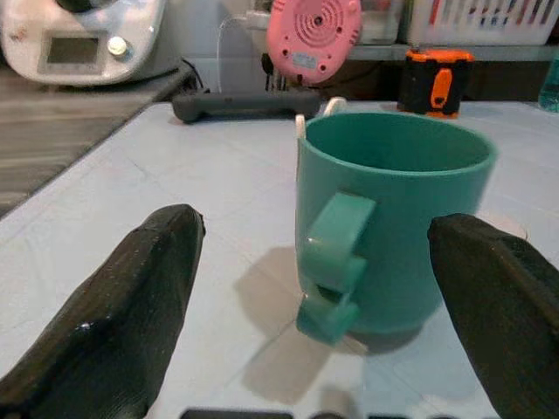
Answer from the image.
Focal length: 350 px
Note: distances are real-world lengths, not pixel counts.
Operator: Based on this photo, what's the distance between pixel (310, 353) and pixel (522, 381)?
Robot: Approximately 117 millimetres.
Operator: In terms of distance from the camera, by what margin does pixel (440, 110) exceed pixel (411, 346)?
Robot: Approximately 323 millimetres.
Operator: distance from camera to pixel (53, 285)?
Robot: Approximately 211 millimetres.
